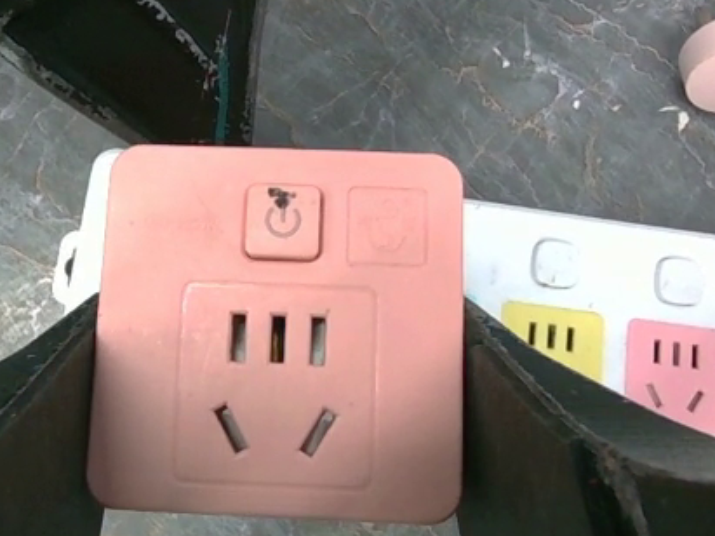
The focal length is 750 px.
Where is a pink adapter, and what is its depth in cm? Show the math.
Position in the image: (279, 373)
Edges: (272, 514), (289, 149)
Size in the image = √((289 − 272)² + (514 − 149)²) = 365 px
True size ≈ 5.7 cm
Depth = focal length × true size ÷ size in the image = 750 × 5.7 ÷ 365 = 11.7 cm
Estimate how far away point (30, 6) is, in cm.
12.7
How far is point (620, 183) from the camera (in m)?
0.29
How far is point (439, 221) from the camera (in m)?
0.12
